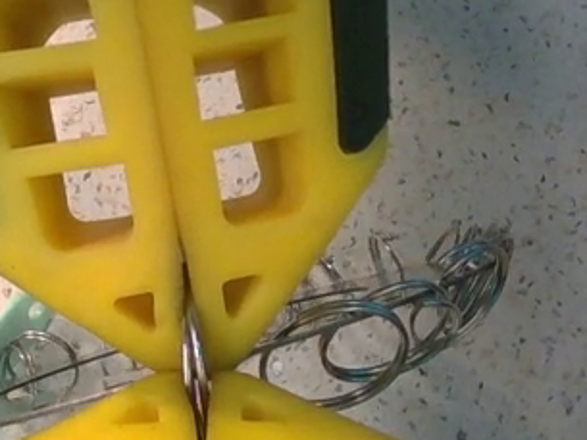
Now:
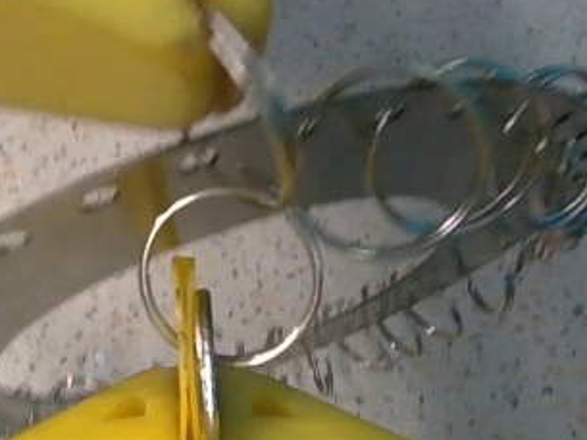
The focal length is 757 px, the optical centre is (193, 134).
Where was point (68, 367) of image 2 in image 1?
hidden
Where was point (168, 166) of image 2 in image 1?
moved
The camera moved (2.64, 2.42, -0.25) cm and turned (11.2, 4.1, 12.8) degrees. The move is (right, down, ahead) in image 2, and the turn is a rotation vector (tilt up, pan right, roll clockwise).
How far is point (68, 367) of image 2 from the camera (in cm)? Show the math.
Same point in image 1: hidden, so can't triangulate
Depth ≈ 23.7 cm
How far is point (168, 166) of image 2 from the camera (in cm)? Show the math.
Same point in image 1: it moved, so can't triangulate
Depth ≈ 9.9 cm
